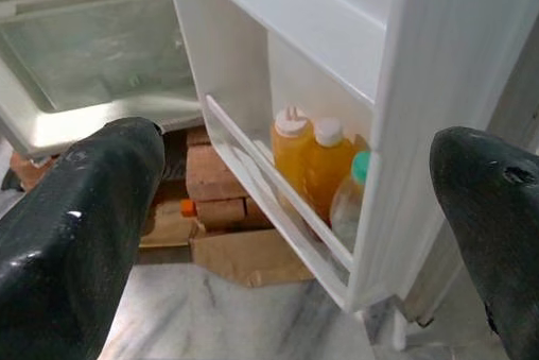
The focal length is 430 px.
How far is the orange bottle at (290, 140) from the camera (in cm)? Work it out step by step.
Physical span ≈ 8.6 cm
Edge pixels: (283, 175), (298, 109)
Span in the image = √((298 − 283)² + (175 − 109)²) = 68 px
Depth = focal length × physical span ÷ span in the image = 430 × 8.6 ÷ 68 = 54.4 cm
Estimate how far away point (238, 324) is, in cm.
79.8
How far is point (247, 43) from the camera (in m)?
0.564
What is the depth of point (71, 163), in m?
0.072
